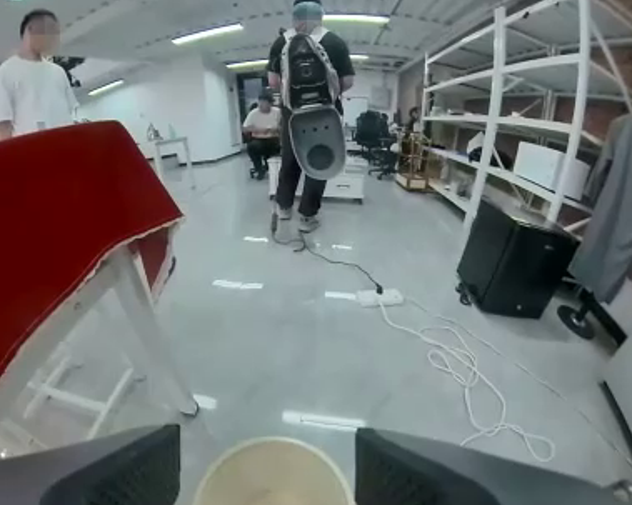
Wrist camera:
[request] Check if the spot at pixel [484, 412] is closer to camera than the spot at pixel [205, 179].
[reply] yep
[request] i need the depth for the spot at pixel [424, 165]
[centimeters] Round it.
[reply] 378
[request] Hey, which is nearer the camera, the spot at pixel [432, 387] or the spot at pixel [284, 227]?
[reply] spot at pixel [432, 387]
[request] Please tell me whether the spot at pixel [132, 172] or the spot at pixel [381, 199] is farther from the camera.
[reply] spot at pixel [381, 199]
